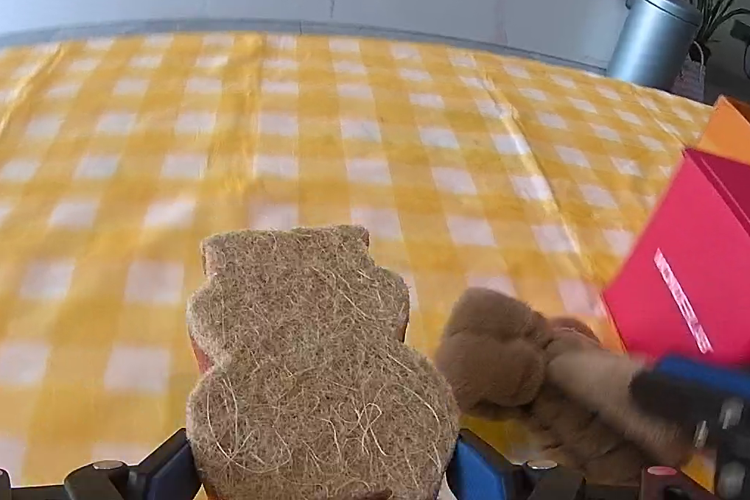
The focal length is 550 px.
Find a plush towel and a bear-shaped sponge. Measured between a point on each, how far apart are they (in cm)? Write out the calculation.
Plush towel: at (519, 378), depth: about 21.8 cm
Bear-shaped sponge: at (313, 378), depth: about 14.0 cm
Offset in the image plane: about 8.4 cm
Depth offset = 21.8 - 14.0 = 7.8 cm
Total distance = sqrt(offset in the image plane^2 + depth offset^2) = sqrt(8.4^2 + 7.8^2) = 11.5 cm
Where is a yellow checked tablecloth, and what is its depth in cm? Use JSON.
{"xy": [107, 187], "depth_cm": 33.1}
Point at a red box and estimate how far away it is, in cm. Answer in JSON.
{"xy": [740, 275], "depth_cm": 20.3}
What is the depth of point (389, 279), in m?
0.16
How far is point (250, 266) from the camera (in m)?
0.16
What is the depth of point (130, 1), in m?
1.40
